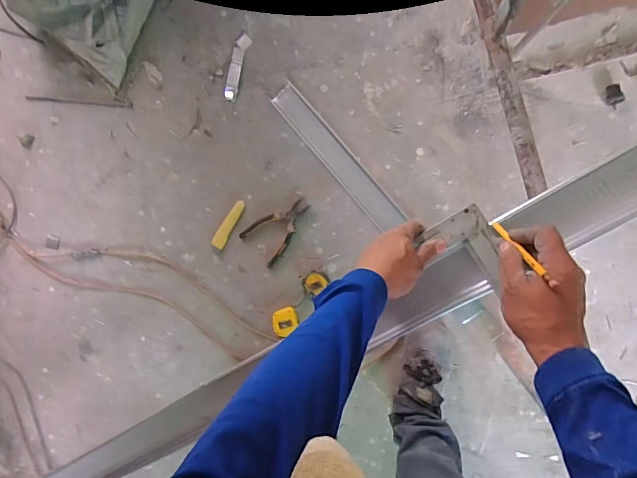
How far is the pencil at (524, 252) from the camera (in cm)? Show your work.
Edges: (493, 221), (553, 284)
Actual span parallel to the image plane ≈ 9.3 cm
Span in pixels = sqrt((553 - 493)^2 + (284 - 221)^2) = 87 px
Focal length ≈ 400 px
Depth = focal length * actual span / span in pixels = 400 * 9.3 / 87 = 42.8 cm
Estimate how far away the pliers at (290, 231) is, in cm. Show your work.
Edges: (302, 196), (269, 268)
Actual span parallel to the image plane ≈ 20.5 cm
Span in pixels = sqrt((302 - 269)^2 + (268 - 196)^2) = 79 px
Depth = focal length * actual span / span in pixels = 400 * 20.5 / 79 = 103.8 cm
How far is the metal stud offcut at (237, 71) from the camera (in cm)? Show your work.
Edges: (245, 32), (227, 100)
Actual span parallel to the image plane ≈ 18.3 cm
Span in pixels = sqrt((245 - 227)^2 + (100 - 32)^2) = 70 px
Depth = focal length * actual span / span in pixels = 400 * 18.3 / 70 = 104.6 cm
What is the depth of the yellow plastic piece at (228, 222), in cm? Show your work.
Edges: (241, 200), (215, 249)
Actual span parallel to the image plane ≈ 14.7 cm
Span in pixels = sqrt((241 - 215)^2 + (249 - 200)^2) = 55 px
Depth = focal length * actual span / span in pixels = 400 * 14.7 / 55 = 106.9 cm
